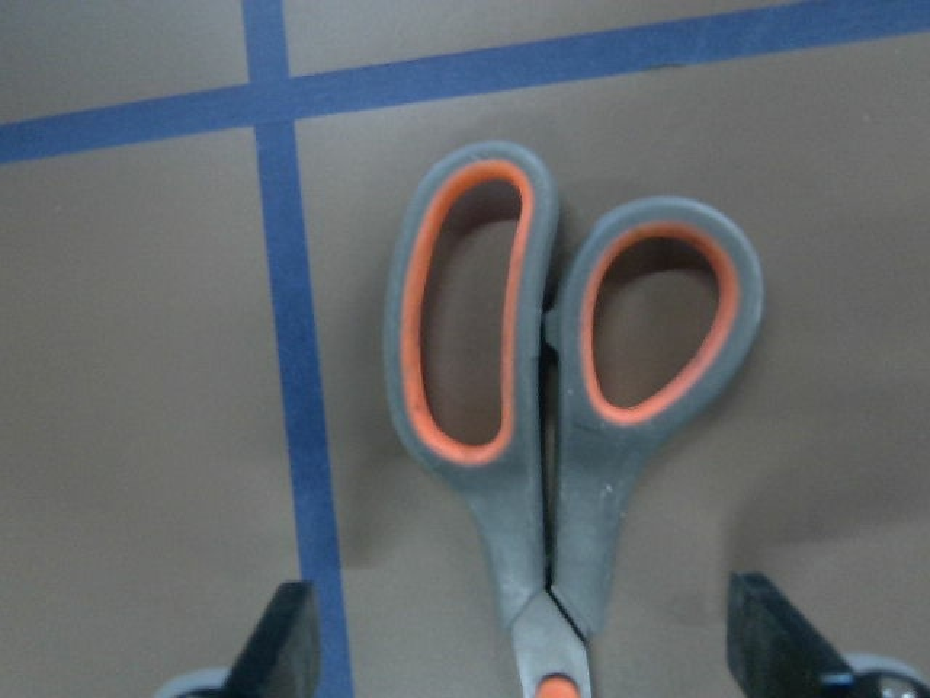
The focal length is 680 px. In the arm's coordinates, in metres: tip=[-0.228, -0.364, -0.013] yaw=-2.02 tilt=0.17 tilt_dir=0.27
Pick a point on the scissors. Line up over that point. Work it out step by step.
Scissors: pixel (526, 502)
Spot straight below the gripper: (518, 594)
Gap right in the image ≈ 0.003 m
Gap up in the image ≈ 0.026 m
Image right, in the arm's axes = (cos(yaw), sin(yaw)) = (cos(-2.02), sin(-2.02)) = (-0.434, -0.901)
Image up, in the arm's axes = (-sin(yaw), cos(yaw)) = (0.901, -0.434)
Move = gap right × image right + gap up × image up = 0.003 × (-0.434, -0.901) + 0.026 × (0.901, -0.434) = (0.022, -0.014) m
New position = tip + move = (-0.228, -0.364) + (0.022, -0.014) = (-0.206, -0.378) m
Distance to move = √(0.022² + (-0.014)²) = 0.026 m
Already lined up (within 0.02 m)? 0.026 ≥ 0.02, so no
